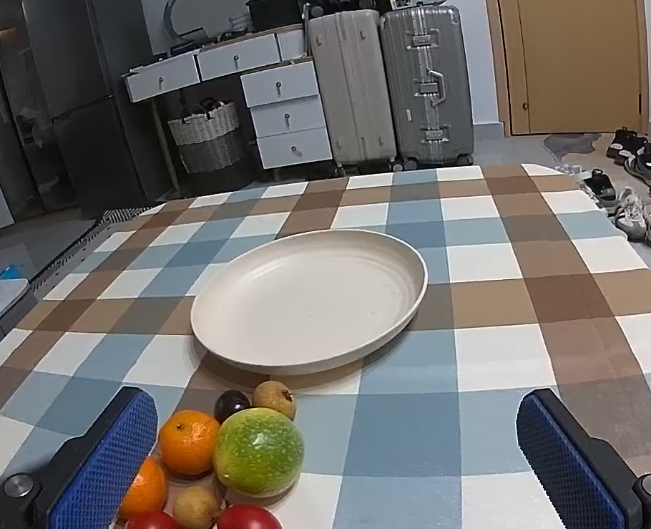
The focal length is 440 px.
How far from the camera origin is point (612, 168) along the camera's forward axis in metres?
1.79

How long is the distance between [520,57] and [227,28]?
1771 millimetres

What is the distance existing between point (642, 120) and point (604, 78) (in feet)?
1.24

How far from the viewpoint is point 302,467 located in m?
0.24

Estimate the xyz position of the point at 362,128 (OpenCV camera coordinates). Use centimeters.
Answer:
(18.5, -69.0, 215.7)

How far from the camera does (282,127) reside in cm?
223.1

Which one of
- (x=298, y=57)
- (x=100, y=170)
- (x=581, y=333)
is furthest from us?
(x=100, y=170)

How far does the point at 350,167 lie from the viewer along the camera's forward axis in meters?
2.29

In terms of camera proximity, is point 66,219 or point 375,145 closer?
point 375,145

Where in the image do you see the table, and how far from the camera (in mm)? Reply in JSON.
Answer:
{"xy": [494, 276], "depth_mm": 404}

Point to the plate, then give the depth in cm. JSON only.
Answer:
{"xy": [246, 347], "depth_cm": 37.2}

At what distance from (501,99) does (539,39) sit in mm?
460

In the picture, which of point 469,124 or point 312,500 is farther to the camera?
point 469,124

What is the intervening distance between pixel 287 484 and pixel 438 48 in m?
2.10

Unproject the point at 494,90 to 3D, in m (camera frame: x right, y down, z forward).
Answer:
(1.010, -1.050, 2.360)

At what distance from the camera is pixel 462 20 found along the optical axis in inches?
85.68

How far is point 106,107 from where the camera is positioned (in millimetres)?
2236

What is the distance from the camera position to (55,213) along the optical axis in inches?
113.98

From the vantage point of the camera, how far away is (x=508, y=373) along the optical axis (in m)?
0.29
